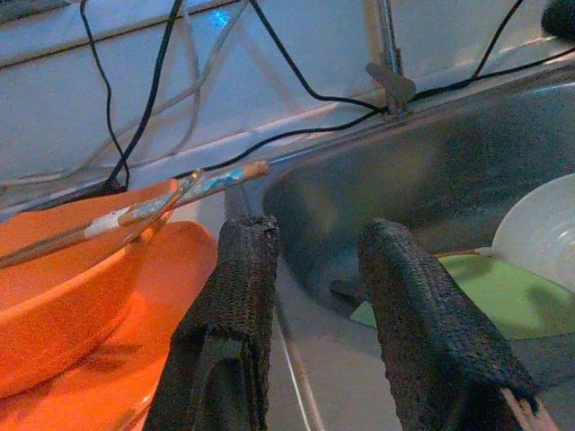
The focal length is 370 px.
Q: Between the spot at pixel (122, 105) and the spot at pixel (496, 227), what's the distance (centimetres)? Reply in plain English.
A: Around 52.8 centimeters, point to point.
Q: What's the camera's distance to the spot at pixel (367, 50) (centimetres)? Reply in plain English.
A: Its depth is about 52.0 centimeters.
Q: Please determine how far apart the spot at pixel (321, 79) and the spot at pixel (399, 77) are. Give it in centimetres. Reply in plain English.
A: It comes to 11.5 centimeters.
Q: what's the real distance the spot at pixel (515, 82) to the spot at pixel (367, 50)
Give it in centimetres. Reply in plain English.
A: Best guess: 21.3 centimeters.
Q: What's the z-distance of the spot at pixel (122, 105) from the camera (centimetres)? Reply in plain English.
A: The depth is 47.1 centimeters.
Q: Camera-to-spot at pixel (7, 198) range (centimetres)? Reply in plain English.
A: Depth: 49.5 centimeters.
